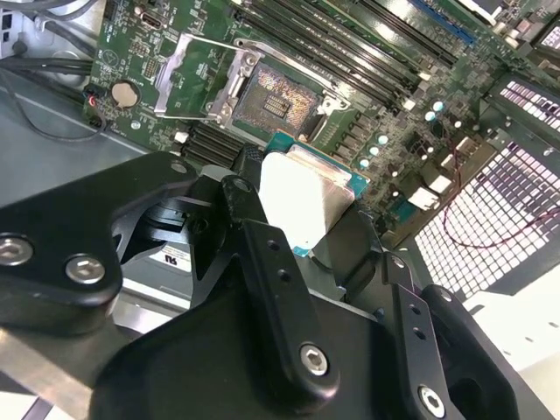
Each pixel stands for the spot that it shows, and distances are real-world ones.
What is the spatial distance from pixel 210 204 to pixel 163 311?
133mm

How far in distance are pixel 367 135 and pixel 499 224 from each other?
0.402 feet

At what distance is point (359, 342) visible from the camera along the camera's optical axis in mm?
81

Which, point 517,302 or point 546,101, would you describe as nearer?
point 517,302

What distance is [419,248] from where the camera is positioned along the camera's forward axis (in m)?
0.306

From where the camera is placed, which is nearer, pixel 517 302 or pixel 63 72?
pixel 517 302

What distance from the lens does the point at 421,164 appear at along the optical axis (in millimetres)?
315

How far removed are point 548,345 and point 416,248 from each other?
1.226 feet

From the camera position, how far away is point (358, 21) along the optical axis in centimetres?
24.7

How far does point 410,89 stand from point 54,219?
0.262 metres

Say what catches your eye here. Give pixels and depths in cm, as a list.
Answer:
- pale square (307,197): 14.5 cm
- cpu cover (197,79): 27.7 cm

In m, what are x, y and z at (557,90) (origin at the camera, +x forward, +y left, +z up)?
(0.217, -0.177, 0.075)

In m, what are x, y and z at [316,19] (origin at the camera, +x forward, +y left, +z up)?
(0.247, -0.027, 0.135)

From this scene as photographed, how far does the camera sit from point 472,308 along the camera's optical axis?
0.226m

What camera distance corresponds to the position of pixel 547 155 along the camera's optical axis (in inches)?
8.98

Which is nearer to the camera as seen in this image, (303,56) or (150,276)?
(150,276)

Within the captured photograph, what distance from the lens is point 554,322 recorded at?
47.4 cm

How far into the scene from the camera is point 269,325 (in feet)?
0.214
